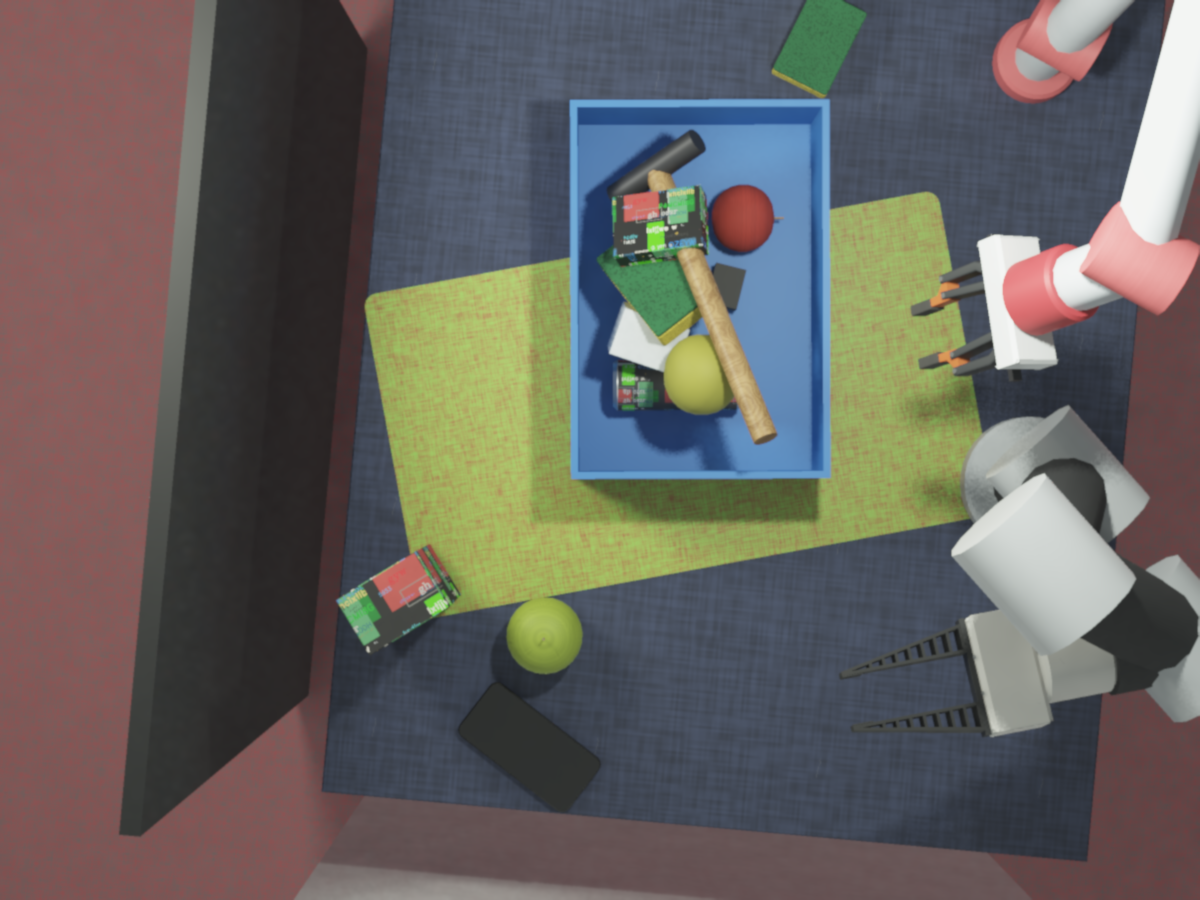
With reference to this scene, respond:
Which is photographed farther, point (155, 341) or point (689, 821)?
point (155, 341)

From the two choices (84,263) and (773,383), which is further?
(84,263)

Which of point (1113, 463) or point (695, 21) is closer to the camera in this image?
point (1113, 463)

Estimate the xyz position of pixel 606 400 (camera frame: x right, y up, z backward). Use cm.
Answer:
(0.7, 5.2, -221.1)

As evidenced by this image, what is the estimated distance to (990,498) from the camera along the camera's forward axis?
217.9 cm

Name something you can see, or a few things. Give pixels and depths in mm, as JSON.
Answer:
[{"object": "box", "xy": [659, 225], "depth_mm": 2083}]

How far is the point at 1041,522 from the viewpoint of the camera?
5.701ft

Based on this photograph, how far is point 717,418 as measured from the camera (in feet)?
7.25

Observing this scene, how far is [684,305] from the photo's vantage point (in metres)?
2.08

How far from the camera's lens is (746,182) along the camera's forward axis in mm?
2211

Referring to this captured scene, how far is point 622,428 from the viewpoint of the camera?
221.1cm

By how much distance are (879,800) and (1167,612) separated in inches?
18.50

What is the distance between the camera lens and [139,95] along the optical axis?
307.3 centimetres

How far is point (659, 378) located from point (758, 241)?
0.17 m

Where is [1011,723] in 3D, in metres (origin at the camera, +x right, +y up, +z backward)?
(0.376, -0.250, -1.909)

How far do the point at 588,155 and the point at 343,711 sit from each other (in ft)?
2.11

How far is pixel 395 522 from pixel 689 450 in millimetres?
321

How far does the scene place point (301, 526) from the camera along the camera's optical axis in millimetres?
2835
